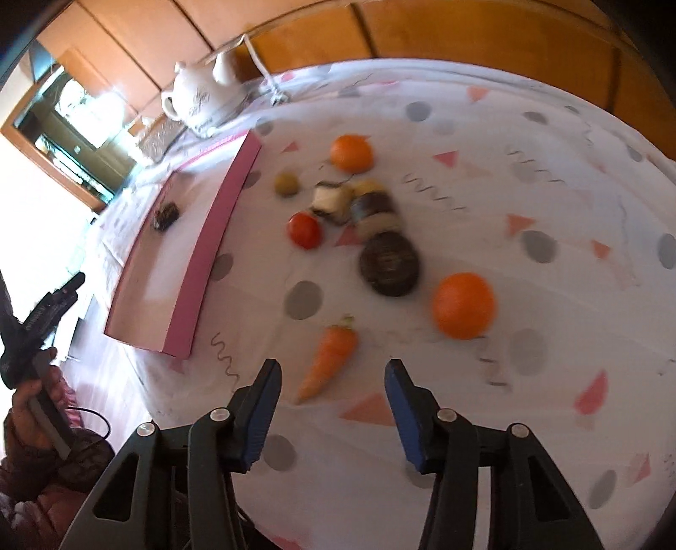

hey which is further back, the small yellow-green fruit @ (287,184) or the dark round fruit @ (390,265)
the small yellow-green fruit

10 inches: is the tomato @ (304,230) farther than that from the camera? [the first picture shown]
no

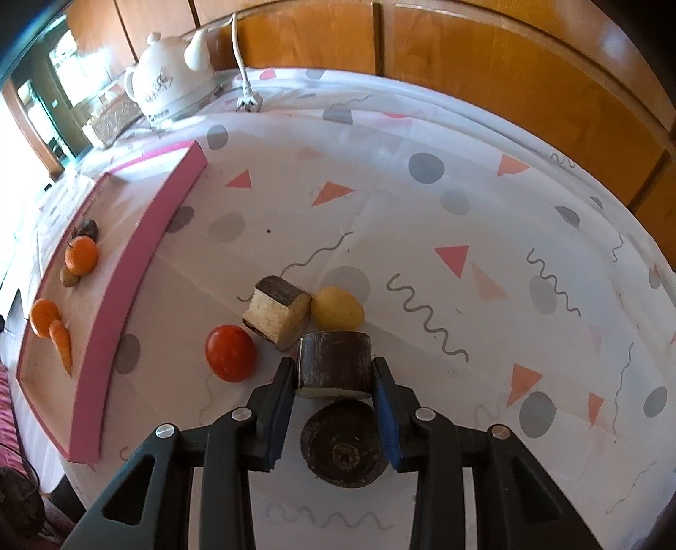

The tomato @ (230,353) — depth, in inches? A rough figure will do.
5 inches

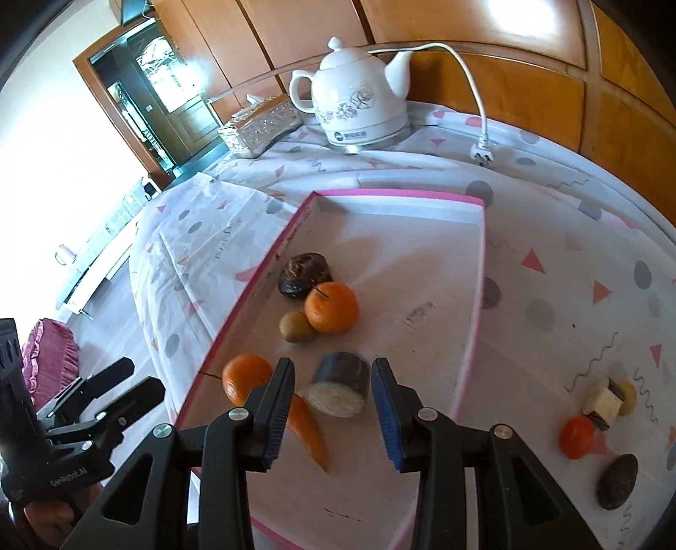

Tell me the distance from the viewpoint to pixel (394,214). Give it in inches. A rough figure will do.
10 inches

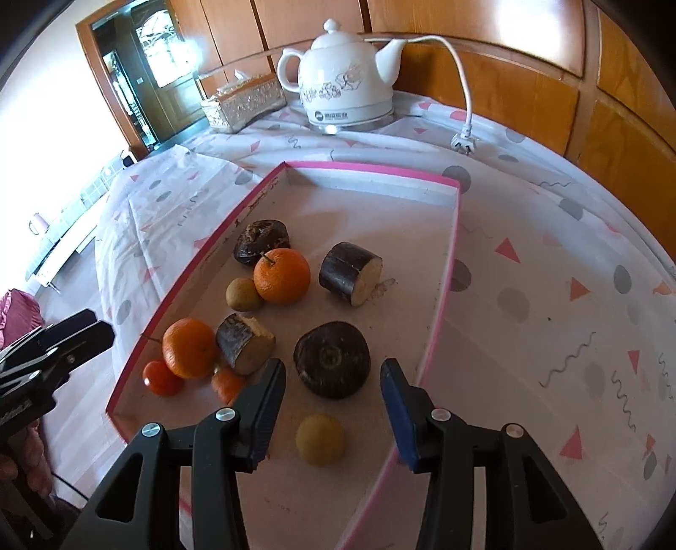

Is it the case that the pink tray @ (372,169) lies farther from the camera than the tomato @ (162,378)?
yes

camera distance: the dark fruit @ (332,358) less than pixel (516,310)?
yes

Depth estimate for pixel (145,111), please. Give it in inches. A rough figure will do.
90 inches

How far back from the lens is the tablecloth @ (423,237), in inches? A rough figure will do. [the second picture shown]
7 inches

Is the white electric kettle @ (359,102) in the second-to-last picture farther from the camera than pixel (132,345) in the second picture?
yes

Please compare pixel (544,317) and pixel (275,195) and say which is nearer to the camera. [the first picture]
pixel (544,317)

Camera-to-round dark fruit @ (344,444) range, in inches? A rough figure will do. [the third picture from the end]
4 inches

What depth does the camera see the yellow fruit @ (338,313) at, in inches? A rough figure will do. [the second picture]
5 inches

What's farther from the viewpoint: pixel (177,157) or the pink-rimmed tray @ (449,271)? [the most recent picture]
pixel (177,157)

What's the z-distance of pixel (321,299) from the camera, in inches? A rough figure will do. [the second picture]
5 inches

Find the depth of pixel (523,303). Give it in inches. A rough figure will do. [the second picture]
6 inches

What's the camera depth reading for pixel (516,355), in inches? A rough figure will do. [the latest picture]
6 inches

